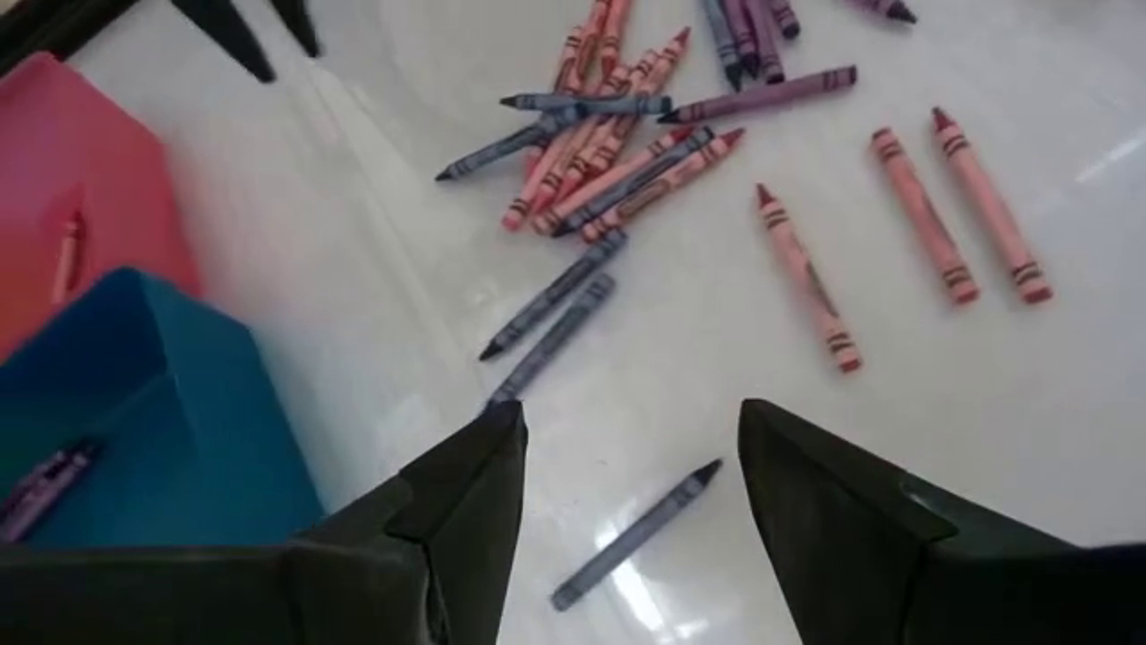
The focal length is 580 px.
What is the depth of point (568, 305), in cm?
28.8
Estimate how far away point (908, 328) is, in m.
0.25
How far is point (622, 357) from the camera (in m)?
0.28
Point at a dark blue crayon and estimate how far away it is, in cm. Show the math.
Pixel: (636, 534)
Endpoints: (554, 605), (723, 461)
Apparent size = √((723 - 554)² + (605 - 461)²) = 222 px
True size ≈ 9.6 cm
Depth = focal length · true size / apparent size = 580 · 9.6 / 222 = 25.1 cm
